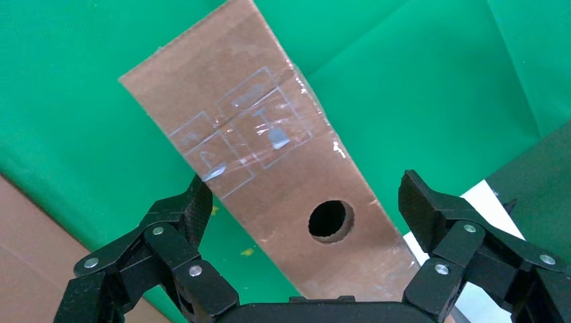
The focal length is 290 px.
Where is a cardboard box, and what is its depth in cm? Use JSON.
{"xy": [219, 87], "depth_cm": 11.5}
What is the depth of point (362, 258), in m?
0.149
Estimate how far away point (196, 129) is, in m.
0.119
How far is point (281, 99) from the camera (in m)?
0.119
